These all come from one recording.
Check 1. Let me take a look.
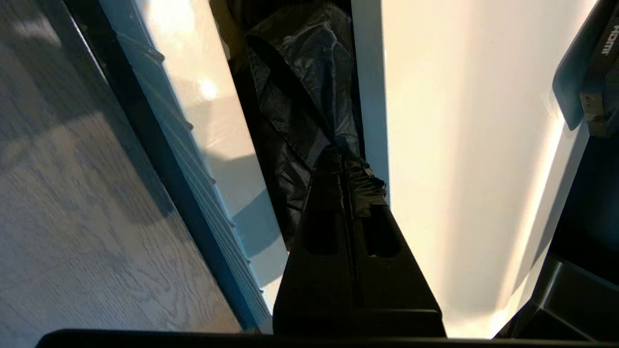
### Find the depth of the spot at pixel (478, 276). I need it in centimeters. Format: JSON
{"result_cm": 30}

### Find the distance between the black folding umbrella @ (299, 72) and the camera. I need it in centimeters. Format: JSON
{"result_cm": 13}

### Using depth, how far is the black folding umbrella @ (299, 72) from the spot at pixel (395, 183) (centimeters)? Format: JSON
{"result_cm": 8}

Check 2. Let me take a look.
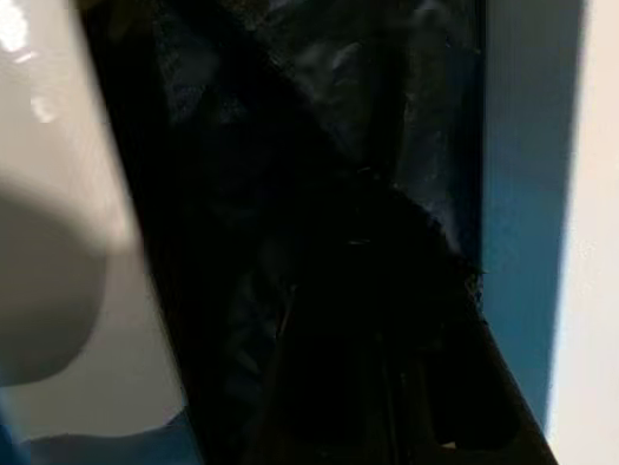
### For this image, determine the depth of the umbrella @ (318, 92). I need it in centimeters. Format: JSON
{"result_cm": 11}

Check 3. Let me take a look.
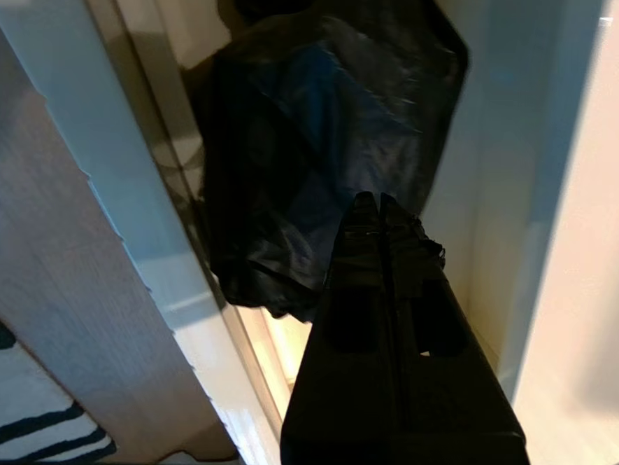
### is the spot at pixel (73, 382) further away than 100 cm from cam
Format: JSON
{"result": false}

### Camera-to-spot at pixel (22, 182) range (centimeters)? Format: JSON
{"result_cm": 53}

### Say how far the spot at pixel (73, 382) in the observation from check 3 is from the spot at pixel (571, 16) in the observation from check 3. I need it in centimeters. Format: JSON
{"result_cm": 78}

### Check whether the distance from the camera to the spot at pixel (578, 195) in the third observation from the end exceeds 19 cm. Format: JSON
{"result": true}

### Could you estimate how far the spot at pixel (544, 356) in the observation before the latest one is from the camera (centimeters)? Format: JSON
{"result_cm": 14}

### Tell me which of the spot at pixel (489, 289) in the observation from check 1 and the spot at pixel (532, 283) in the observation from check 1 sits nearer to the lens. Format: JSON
{"result": "spot at pixel (489, 289) in the observation from check 1"}

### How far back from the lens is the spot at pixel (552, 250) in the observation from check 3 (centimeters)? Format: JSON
{"result_cm": 20}

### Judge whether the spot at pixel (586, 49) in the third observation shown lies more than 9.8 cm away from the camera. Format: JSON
{"result": true}

